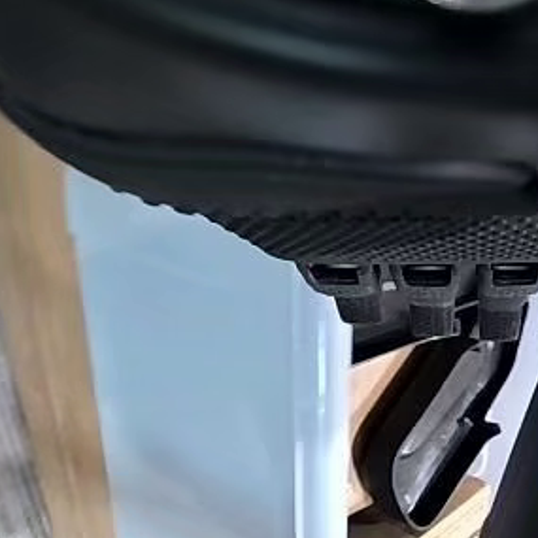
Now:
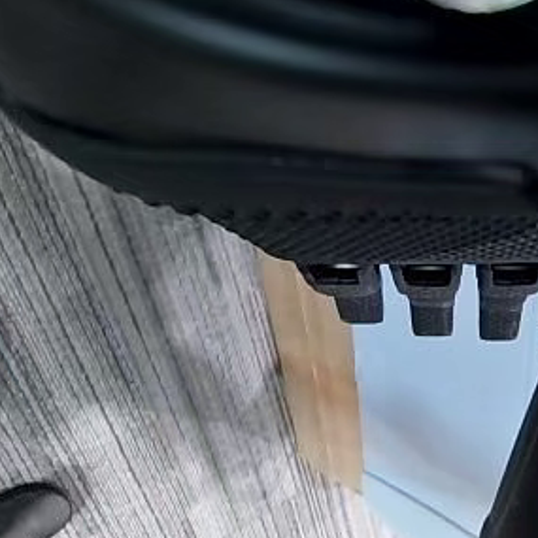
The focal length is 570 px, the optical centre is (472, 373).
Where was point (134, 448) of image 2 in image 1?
out of view
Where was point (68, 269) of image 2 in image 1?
out of view
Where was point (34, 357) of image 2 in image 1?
out of view
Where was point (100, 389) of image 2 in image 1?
out of view
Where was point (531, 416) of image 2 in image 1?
on the gripper
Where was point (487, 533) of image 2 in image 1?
on the gripper
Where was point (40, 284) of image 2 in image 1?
out of view
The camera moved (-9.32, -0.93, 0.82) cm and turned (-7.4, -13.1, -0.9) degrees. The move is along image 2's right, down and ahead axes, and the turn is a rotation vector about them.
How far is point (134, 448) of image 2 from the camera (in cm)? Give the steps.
Same point in image 1: out of view, so can't triangulate
Depth ≈ 65.6 cm
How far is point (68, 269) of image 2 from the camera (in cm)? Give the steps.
Same point in image 1: out of view, so can't triangulate
Depth ≈ 54.9 cm
